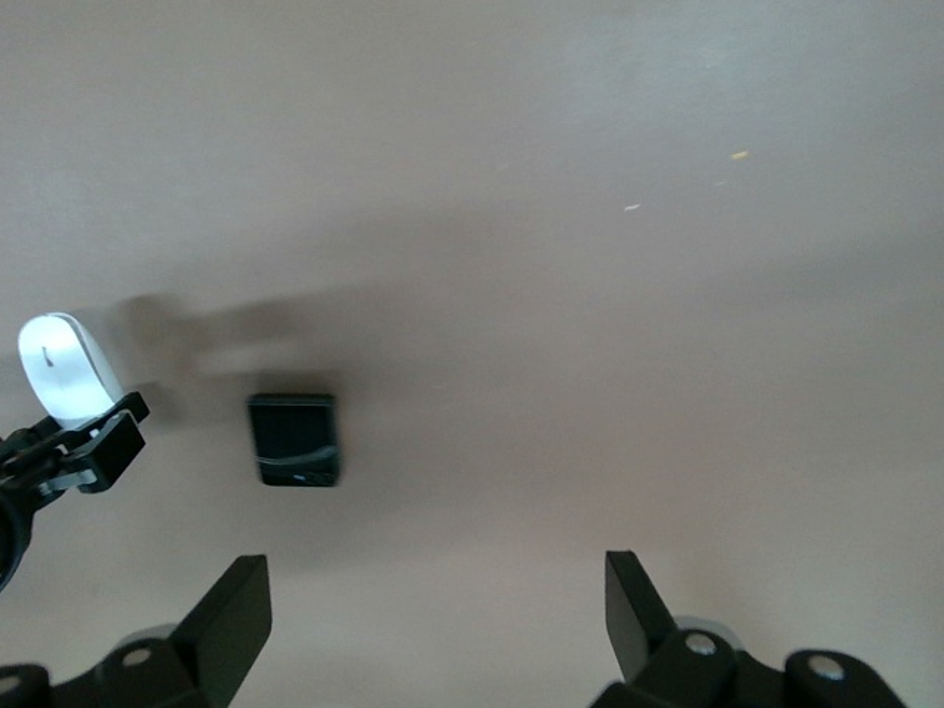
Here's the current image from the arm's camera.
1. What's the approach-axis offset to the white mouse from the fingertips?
25.1 centimetres.
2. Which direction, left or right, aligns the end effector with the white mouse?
Left.
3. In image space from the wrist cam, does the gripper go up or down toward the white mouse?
Up.
